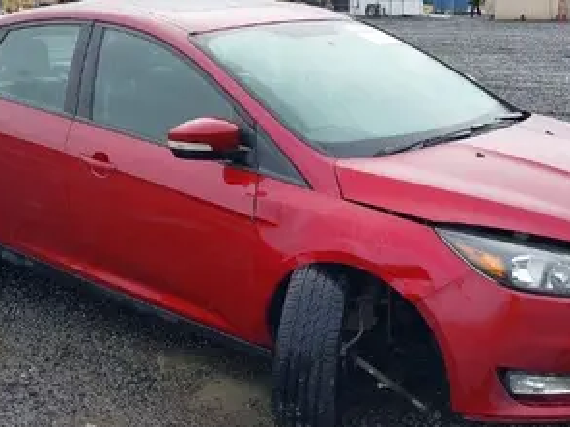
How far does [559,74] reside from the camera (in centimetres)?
1746

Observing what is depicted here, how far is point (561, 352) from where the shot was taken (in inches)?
119

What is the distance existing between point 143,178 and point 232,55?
0.66 m

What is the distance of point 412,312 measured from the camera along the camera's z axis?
3411mm

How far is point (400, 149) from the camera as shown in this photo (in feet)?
12.0

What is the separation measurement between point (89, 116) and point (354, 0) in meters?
47.3

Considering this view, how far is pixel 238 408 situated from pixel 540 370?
1330mm

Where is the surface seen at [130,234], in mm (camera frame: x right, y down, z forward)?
(-685, 95, 4076)

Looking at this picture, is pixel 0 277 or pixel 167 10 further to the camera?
pixel 0 277

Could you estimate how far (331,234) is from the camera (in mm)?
3335

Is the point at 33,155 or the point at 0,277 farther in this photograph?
the point at 0,277

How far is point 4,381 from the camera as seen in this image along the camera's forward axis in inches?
163

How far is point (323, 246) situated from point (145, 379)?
125cm

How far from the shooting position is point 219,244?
370 cm

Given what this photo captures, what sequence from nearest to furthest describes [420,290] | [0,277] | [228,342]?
[420,290] < [228,342] < [0,277]

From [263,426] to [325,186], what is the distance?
1021 millimetres

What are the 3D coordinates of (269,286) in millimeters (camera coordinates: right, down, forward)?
(-60, 284, 3541)

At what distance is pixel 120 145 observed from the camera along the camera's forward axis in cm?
410

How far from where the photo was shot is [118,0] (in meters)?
4.83

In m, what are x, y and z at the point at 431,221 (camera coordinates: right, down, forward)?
(0.51, 0.03, 3.18)

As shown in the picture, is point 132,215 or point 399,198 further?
point 132,215

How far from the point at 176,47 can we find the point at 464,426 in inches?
79.8

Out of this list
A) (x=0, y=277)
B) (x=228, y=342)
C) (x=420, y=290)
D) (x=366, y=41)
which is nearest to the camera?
(x=420, y=290)
